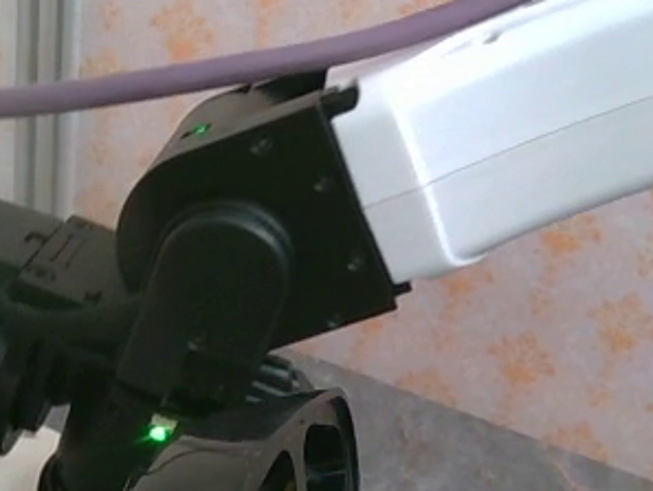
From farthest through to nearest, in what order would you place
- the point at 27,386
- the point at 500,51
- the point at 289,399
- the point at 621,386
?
the point at 621,386
the point at 27,386
the point at 500,51
the point at 289,399

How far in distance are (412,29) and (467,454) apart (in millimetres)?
468

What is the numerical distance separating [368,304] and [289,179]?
0.127 feet

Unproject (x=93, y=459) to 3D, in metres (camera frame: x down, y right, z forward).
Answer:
(0.063, -0.068, 0.254)

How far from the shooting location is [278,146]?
21.1cm

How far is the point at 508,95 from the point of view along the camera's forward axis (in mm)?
211

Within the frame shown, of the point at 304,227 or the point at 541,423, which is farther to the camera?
the point at 541,423

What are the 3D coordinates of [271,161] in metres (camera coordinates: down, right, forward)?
(-0.019, -0.013, 0.213)

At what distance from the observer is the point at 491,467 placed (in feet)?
2.059

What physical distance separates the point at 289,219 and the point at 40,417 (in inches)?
4.09

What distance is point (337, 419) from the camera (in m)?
0.094

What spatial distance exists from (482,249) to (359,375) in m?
0.510

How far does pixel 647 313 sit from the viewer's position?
0.667 m

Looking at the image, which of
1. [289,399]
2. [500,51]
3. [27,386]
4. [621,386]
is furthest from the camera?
[621,386]

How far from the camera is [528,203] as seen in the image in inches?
8.65

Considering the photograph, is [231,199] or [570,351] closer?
[231,199]

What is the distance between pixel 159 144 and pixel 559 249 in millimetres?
372

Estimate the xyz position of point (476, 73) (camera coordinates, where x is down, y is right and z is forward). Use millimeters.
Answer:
(-40, 36, 210)

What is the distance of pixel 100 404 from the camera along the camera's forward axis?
9.79 inches

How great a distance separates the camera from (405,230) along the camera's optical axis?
21.9cm

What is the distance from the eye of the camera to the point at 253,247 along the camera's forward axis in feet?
0.690

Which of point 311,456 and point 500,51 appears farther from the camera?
point 500,51

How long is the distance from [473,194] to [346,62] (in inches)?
1.98
